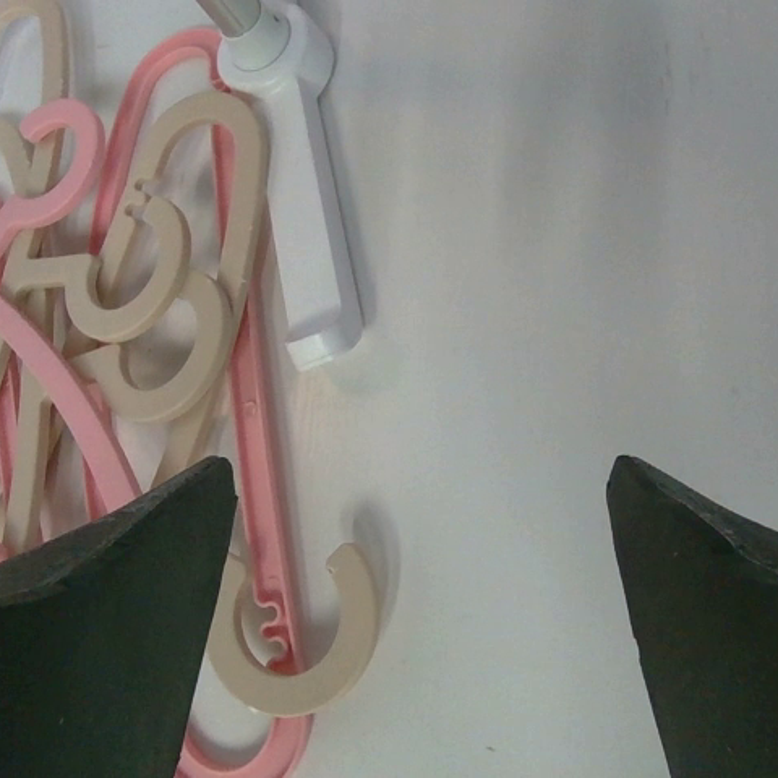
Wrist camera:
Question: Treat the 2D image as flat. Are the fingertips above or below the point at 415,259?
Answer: Below

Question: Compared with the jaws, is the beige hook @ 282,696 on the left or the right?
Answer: Left

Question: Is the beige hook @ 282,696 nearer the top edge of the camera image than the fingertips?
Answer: No

